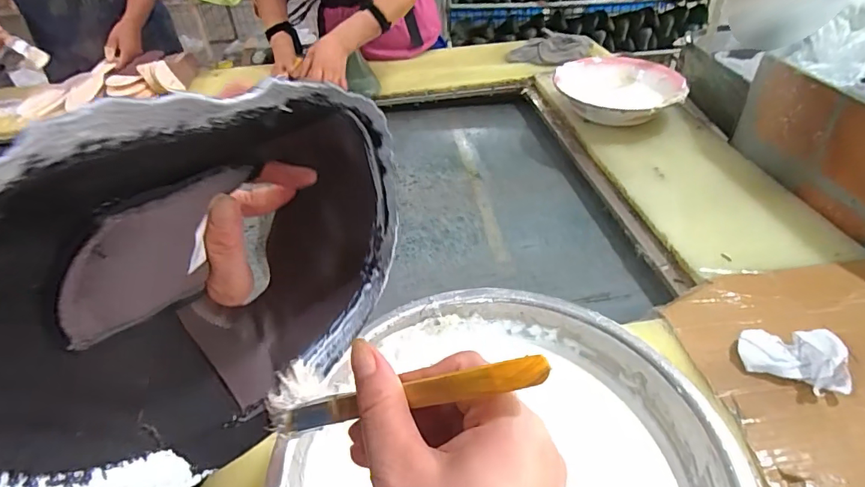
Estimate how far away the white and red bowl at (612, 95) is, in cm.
97.5
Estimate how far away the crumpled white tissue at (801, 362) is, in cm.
48.6
